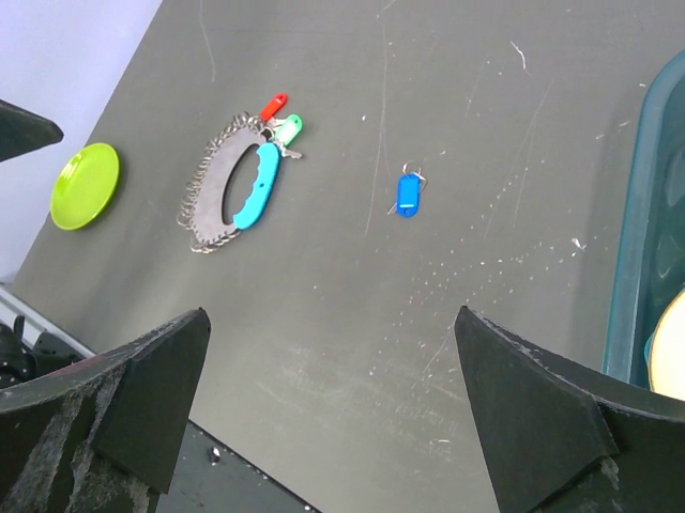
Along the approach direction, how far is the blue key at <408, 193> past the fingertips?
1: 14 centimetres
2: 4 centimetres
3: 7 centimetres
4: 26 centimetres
4
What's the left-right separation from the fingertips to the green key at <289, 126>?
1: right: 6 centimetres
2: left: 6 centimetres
2
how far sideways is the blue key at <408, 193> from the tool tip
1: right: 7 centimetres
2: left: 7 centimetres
1
